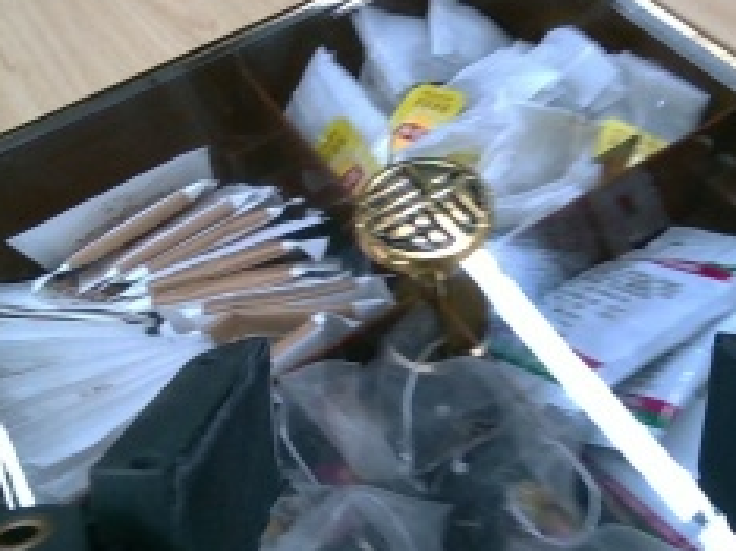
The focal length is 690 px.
In camera coordinates, the gold knob has a depth of six inches.
